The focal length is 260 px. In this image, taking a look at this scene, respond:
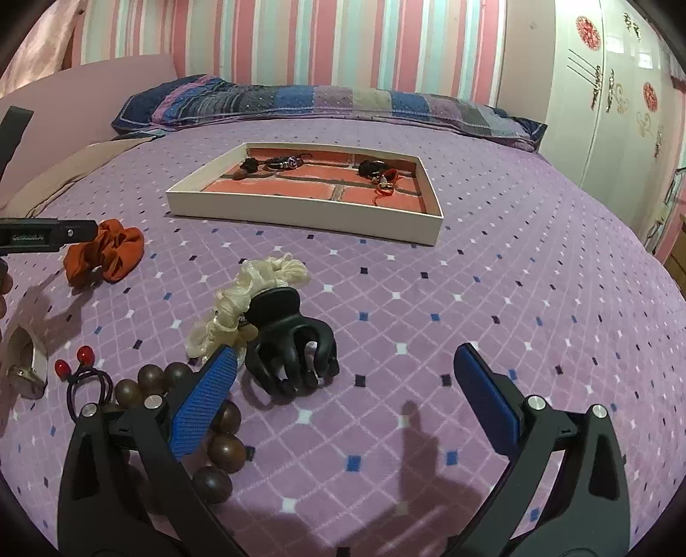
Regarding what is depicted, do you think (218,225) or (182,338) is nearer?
(182,338)

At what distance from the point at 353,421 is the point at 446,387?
61mm

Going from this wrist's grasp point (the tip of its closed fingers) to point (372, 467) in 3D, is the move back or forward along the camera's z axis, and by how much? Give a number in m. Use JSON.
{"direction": "back", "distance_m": 0.024}

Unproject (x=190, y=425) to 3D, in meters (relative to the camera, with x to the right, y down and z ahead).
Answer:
(-0.049, 0.049, 0.065)

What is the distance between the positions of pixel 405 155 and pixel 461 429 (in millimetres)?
433

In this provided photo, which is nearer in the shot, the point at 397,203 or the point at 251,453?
the point at 251,453

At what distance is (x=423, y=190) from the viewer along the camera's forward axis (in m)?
0.362

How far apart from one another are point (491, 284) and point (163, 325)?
0.283 m

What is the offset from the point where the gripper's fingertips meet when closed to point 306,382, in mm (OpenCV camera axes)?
(-20, 22, 2)

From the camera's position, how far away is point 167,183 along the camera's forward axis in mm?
390

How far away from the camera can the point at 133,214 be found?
0.299 m

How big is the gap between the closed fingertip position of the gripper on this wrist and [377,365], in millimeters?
38

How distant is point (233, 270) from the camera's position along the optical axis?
21.5 centimetres

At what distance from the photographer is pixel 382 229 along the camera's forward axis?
0.874ft

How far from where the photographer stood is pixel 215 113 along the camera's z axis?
3.055ft

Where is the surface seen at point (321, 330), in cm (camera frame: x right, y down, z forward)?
(-1.1, 2.9, 13.1)

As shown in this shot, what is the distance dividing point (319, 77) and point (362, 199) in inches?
60.72

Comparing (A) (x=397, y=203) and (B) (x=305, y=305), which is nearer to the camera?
(B) (x=305, y=305)

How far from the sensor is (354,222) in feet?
0.872

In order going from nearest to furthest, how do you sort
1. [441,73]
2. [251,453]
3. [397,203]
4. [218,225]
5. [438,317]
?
[251,453]
[438,317]
[218,225]
[397,203]
[441,73]

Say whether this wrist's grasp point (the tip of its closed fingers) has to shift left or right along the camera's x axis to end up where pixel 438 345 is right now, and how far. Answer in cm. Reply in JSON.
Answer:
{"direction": "right", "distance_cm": 6.4}

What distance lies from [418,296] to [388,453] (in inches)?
4.91

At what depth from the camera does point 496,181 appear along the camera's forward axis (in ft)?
1.583

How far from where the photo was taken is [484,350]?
6.41 inches

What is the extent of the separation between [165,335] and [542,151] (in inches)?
61.90

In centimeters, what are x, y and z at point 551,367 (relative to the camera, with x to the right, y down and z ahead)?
(16.1, 7.3, 14.8)

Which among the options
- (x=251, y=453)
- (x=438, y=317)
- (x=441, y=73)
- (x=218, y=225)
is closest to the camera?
(x=251, y=453)
